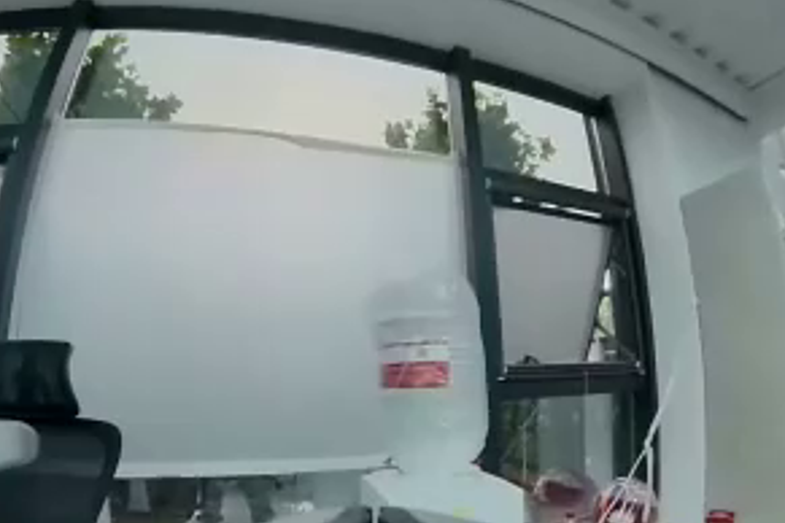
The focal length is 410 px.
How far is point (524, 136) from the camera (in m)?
1.84
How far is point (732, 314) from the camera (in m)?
1.29
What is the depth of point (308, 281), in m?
1.40
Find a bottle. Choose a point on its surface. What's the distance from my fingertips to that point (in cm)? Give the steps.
Where the fingertips would meet: pixel (348, 495), depth ≈ 10.7 cm
Bottle: pixel (424, 319), depth ≈ 85.8 cm
Forward = object depth - fingertip depth = 85.8 - 10.7 = 75.1 cm
Right of the fingertips ≈ 11.6 cm
Down from the fingertips ≈ -2.0 cm
Total distance = √(forward² + right² + down²) = √(75.1² + 11.6² + (-2.0)²) = 76.0 cm
